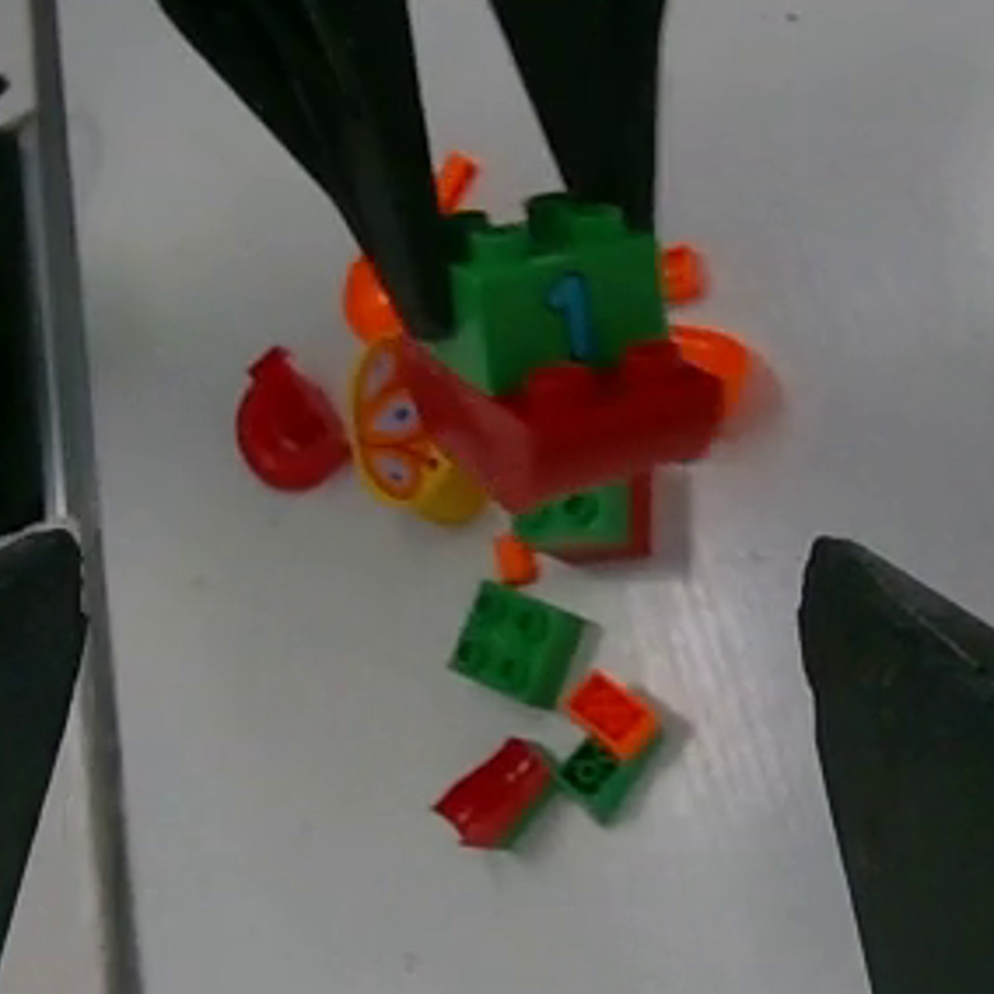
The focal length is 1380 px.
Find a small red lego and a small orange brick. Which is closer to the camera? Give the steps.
Small red lego: pixel (292, 439), depth ≈ 50.9 cm
Small orange brick: pixel (617, 715), depth ≈ 40.9 cm
Comparison: 40.9 < 50.9
Answer: small orange brick
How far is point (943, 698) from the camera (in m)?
0.102
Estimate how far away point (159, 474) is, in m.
0.551
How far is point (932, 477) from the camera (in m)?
0.404
